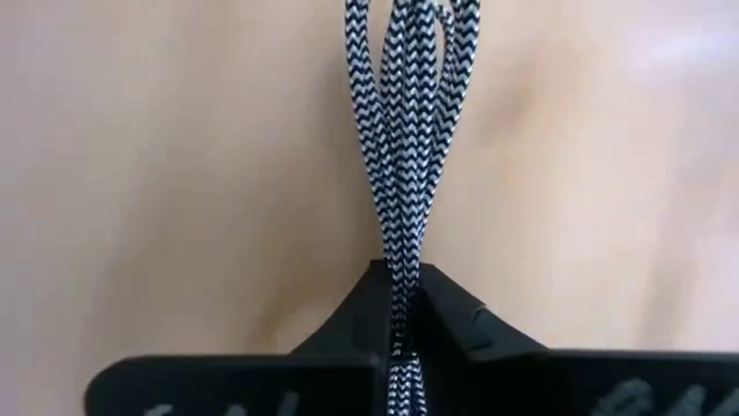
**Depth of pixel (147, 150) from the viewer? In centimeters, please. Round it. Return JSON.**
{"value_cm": 10}

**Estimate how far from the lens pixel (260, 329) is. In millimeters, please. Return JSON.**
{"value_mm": 109}

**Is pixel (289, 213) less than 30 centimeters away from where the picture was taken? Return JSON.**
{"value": true}

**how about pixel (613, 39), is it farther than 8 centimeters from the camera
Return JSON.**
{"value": true}

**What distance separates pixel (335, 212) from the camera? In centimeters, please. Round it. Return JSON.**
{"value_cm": 11}

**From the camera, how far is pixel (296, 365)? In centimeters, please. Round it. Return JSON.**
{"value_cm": 4}

